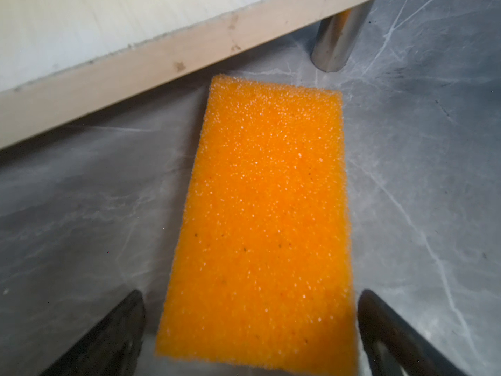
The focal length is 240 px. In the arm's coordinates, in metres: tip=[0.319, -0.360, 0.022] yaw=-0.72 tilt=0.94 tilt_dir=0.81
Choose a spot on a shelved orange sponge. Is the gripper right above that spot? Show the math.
Shelved orange sponge: at (259, 306)
Spot straight below the gripper: (250, 306)
Gap right in the picture ≈ 0.002 m
Gap up in the picture ≈ 0.001 m
Picture right, in the arm's axes = (cos(yaw), sin(yaw)) = (cos(-0.72), sin(-0.72)) = (0.752, -0.659)
Picture up, in the arm's axes = (-sin(yaw), cos(yaw)) = (0.659, 0.752)
Move = gap right × picture right + gap up × picture up = 0.002 × (0.752, -0.659) + 0.001 × (0.659, 0.752) = (0.002, -0.001) m
Goal = tip + move = (0.319, -0.360) + (0.002, -0.001) = (0.321, -0.361) m
Distance to move = √(0.002² + (-0.001)²) = 0.002 m
Lined up (within 0.02 m)? 0.002 < 0.02, so yes
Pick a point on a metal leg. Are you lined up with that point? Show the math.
Metal leg: at (339, 27)
Spot straight below the gripper: (250, 306)
Gap right in the picture ≈ 0.049 m
Gap up in the picture ≈ 0.129 m
Picture right, in the arm's axes = (cos(yaw), sin(yaw)) = (cos(-0.72), sin(-0.72)) = (0.752, -0.659)
Picture up, in the arm's axes = (-sin(yaw), cos(yaw)) = (0.659, 0.752)
Move = gap right × picture right + gap up × picture up = 0.049 × (0.752, -0.659) + 0.129 × (0.659, 0.752) = (0.122, 0.065) m
Goal = tip + move = (0.319, -0.360) + (0.122, 0.065) = (0.441, -0.295) m
Distance to move = √(0.122² + 0.065²) = 0.138 m
Lined up (within 0.02 m)? 0.138 ≥ 0.02, so no
